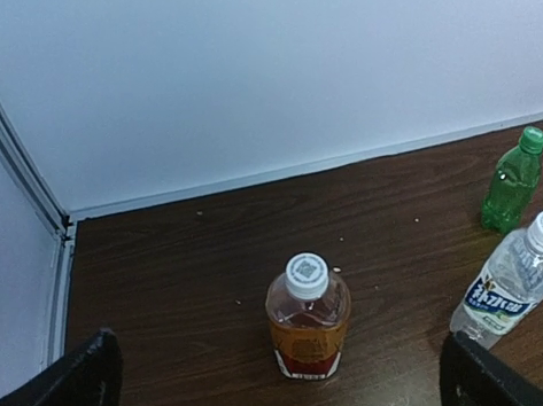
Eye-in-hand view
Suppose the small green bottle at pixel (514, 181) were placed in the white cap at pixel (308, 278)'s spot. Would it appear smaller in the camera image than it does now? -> no
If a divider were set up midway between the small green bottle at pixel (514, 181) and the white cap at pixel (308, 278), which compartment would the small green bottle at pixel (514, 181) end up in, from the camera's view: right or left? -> right
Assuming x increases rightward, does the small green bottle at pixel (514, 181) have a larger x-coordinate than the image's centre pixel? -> yes
